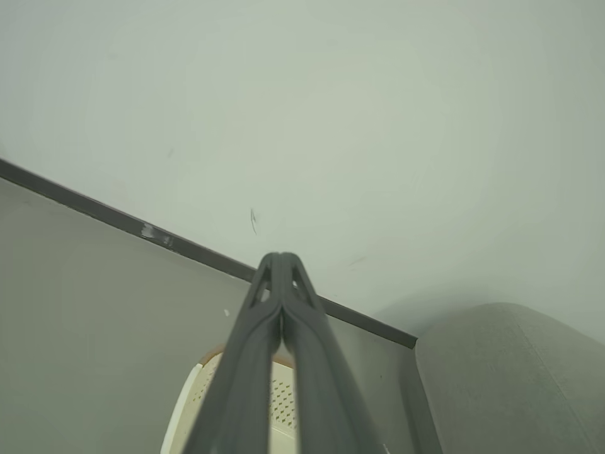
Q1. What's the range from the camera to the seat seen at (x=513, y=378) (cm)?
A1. About 48.0 centimeters.

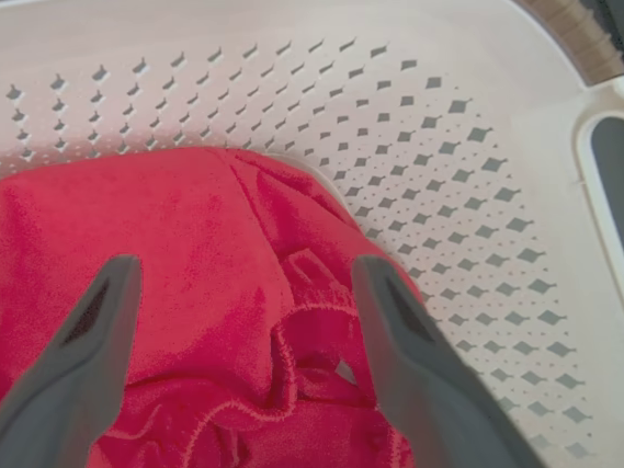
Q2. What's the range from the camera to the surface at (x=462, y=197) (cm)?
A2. About 20.6 centimeters.

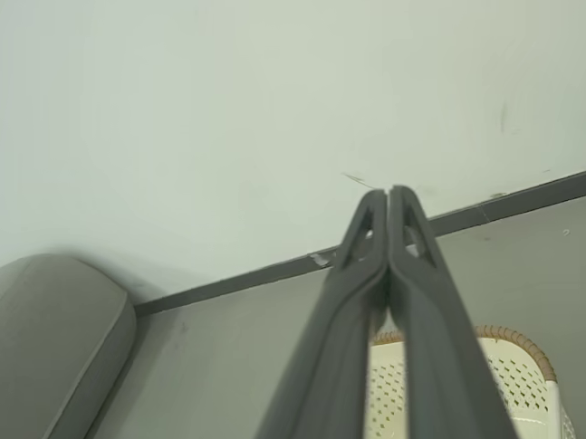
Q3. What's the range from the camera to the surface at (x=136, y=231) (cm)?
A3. About 99.0 centimeters.

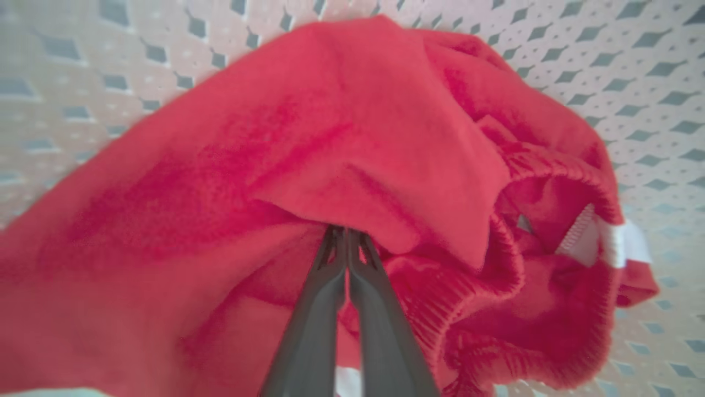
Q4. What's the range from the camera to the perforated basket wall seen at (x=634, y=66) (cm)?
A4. About 8.2 centimeters.

